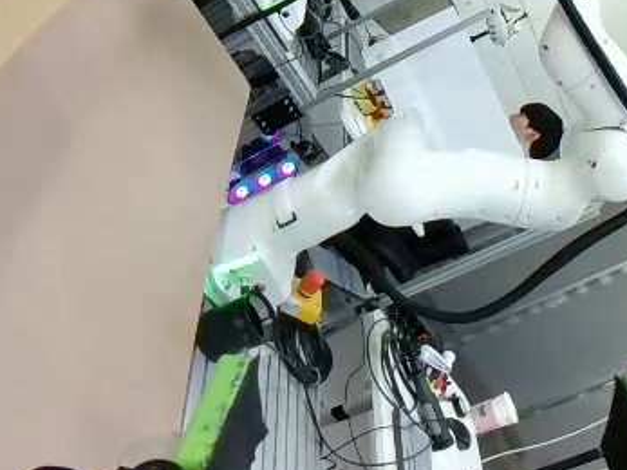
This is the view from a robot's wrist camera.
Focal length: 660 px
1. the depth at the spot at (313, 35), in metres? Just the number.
1.873
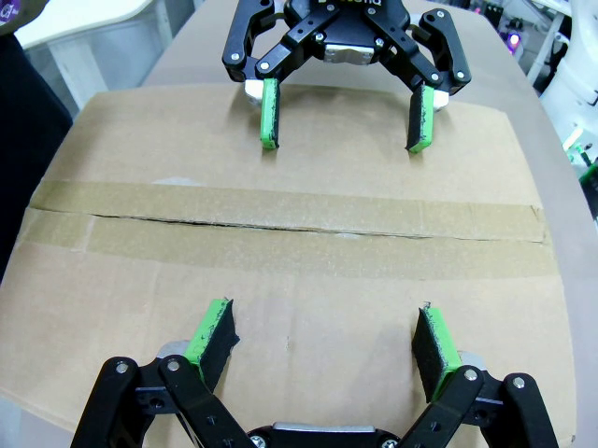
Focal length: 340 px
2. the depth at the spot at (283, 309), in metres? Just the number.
0.162
